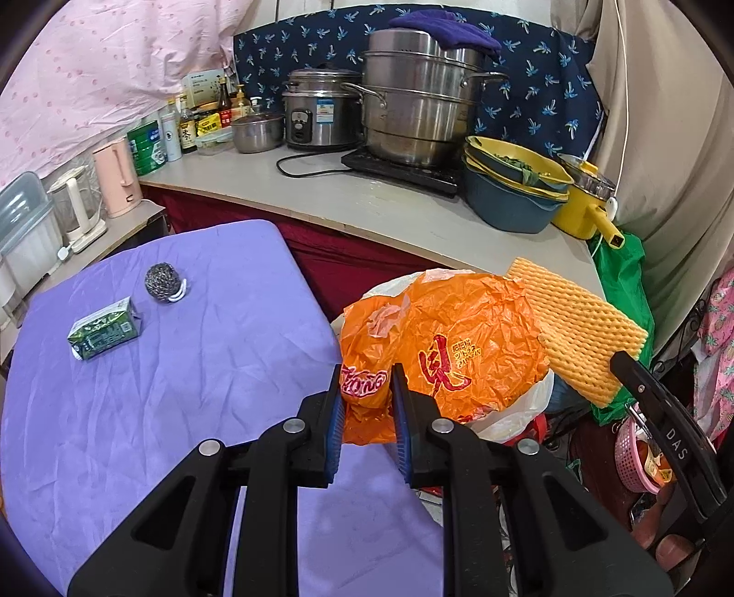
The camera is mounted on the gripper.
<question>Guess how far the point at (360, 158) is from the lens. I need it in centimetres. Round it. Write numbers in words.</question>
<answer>Fifty-nine centimetres</answer>
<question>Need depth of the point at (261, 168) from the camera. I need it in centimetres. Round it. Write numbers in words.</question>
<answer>Sixty-four centimetres</answer>
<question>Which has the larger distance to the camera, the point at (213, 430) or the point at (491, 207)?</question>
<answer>The point at (491, 207)</answer>
